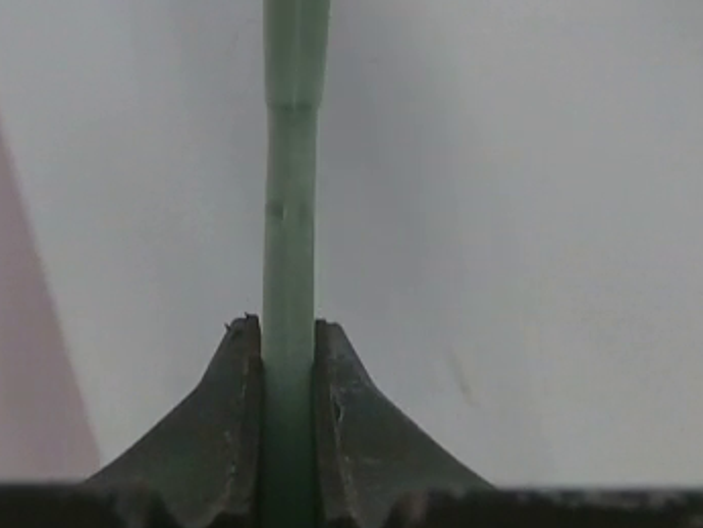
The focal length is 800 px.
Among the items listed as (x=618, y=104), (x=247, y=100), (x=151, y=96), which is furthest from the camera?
(x=151, y=96)

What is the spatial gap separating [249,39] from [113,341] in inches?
7.69

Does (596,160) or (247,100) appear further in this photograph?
(247,100)

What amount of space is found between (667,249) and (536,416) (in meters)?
0.089

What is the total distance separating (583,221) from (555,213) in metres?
0.012

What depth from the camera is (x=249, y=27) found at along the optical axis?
38.2 cm

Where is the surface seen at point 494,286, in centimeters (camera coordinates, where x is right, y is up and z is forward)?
(6.0, -0.9, 34.4)

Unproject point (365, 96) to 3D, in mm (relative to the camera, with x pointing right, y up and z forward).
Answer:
(6, 76, 358)

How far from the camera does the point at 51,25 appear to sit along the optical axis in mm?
445

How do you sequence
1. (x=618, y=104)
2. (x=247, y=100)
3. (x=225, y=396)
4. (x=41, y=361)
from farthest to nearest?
(x=41, y=361) > (x=247, y=100) > (x=618, y=104) > (x=225, y=396)

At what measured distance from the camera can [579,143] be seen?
1.041 ft

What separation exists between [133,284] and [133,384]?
5.9cm

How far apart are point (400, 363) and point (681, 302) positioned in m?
0.124

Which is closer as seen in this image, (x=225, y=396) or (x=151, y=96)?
(x=225, y=396)

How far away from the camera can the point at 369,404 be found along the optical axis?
9.9cm

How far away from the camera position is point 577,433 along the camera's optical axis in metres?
0.337

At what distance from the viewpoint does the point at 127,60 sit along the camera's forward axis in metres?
0.422

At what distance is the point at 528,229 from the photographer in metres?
0.333

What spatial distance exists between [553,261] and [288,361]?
0.772ft

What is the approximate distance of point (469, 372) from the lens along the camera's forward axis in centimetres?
35.6

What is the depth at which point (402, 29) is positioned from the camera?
34.5 centimetres

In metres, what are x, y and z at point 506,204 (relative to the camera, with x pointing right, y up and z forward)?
(0.064, 0.025, 0.336)

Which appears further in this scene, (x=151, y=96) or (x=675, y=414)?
(x=151, y=96)
